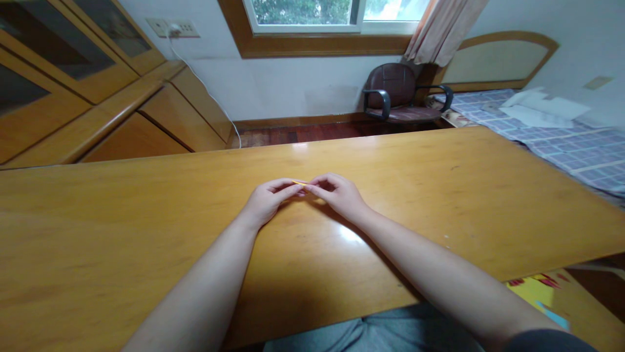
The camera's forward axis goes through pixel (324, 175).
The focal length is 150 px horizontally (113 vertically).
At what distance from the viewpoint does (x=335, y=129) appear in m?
1.682

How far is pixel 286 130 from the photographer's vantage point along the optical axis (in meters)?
1.658

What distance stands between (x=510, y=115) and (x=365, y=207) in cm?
173.3

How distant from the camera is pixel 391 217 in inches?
12.77

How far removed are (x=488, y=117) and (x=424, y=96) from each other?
55.4 cm

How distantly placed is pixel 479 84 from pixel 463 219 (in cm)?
192.0

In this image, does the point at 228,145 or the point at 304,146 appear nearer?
the point at 304,146

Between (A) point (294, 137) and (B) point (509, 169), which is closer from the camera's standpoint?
(B) point (509, 169)

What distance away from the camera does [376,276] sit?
25.4 cm

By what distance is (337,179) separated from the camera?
28.3 centimetres

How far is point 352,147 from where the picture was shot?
470mm

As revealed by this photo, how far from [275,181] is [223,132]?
1.429 m

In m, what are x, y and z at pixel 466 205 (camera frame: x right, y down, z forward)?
(0.321, 0.089, 0.345)

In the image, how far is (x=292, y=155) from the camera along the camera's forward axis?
44.3 centimetres

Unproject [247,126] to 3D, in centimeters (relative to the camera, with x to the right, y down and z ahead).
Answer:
(-83.8, -71.4, 165.8)

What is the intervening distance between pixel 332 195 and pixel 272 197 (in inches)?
4.20

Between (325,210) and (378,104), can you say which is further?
(378,104)

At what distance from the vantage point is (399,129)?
5.979 feet

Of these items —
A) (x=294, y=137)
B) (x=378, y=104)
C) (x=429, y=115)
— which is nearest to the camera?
(x=429, y=115)

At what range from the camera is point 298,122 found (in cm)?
169.7

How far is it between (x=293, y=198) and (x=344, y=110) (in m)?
1.710

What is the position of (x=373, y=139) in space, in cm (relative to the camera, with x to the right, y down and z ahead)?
(15.6, -15.7, 49.5)

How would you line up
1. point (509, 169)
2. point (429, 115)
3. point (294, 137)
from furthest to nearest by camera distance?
point (294, 137)
point (429, 115)
point (509, 169)
